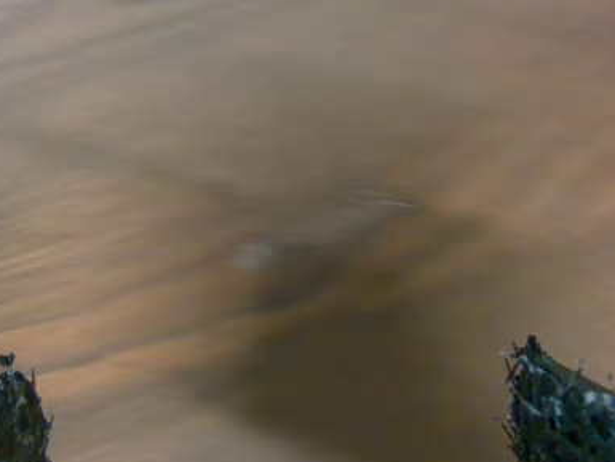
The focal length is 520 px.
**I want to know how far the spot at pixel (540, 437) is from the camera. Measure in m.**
0.077 metres

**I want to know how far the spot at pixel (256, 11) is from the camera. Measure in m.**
0.327 metres

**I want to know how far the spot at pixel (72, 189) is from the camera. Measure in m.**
0.272 metres

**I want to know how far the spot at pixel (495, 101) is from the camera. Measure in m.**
0.280 metres

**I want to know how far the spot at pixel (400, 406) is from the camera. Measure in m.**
0.211 metres

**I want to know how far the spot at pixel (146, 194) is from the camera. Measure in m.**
0.267 metres

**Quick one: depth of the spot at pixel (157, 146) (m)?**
0.282 metres

